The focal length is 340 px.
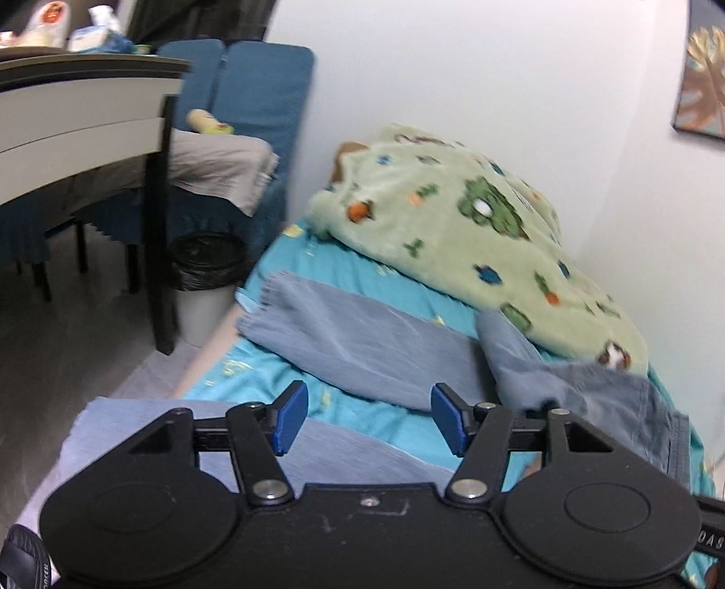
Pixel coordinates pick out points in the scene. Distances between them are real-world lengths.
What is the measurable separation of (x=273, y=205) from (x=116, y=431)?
0.851m

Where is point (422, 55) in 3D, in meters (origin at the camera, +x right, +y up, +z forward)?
(0.181, 0.892, 0.916)

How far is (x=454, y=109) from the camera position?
1.014m

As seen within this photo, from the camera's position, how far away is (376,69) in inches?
37.60

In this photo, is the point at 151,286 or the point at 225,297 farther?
the point at 225,297

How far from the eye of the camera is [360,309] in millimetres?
507

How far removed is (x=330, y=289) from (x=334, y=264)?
12.4cm

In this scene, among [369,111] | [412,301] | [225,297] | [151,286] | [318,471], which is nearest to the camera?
[318,471]

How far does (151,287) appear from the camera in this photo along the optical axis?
0.687 meters

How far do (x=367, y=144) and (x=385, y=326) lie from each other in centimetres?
86.9

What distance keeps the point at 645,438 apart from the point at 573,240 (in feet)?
3.439

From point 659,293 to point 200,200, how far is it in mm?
1364

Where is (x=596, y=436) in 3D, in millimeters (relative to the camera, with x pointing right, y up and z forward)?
(62, -34, 73)

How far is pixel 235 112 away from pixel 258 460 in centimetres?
122.8

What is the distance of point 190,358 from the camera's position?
0.820 m

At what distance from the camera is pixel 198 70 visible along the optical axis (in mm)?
851

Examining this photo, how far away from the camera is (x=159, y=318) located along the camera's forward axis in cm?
73.5

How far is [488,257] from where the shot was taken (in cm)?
65.6

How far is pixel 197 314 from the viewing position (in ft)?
2.609

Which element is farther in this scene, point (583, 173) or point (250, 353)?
point (583, 173)

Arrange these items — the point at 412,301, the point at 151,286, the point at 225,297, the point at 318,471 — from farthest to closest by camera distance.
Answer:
1. the point at 225,297
2. the point at 151,286
3. the point at 412,301
4. the point at 318,471

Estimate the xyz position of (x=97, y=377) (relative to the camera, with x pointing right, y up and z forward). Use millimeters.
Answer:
(-707, -169, 651)

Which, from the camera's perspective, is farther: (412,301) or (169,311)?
(169,311)
